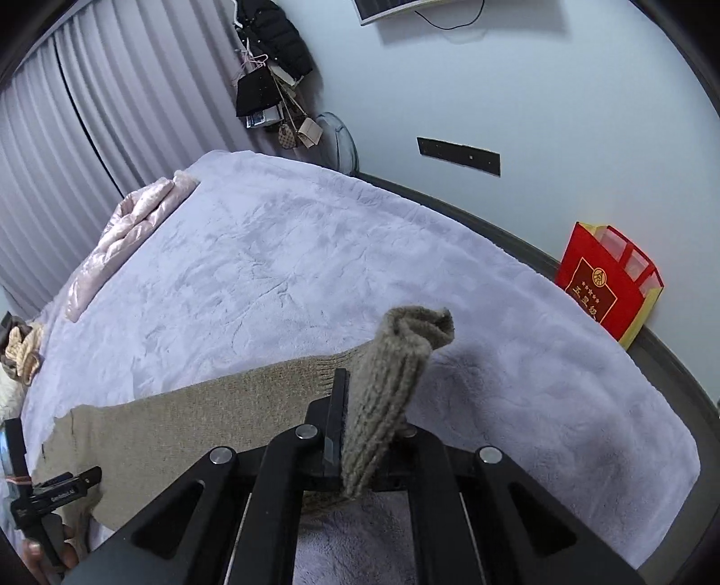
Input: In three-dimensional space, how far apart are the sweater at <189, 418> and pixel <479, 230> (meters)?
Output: 1.169 metres
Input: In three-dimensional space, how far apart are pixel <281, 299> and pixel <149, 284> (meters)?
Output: 0.288 metres
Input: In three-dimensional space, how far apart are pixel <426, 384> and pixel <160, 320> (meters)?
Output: 0.289 metres
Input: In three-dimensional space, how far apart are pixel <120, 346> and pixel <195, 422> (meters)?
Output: 0.272 metres
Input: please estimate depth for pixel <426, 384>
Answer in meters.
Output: 0.137 metres
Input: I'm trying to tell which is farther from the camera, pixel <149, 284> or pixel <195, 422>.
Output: Pixel <149, 284>
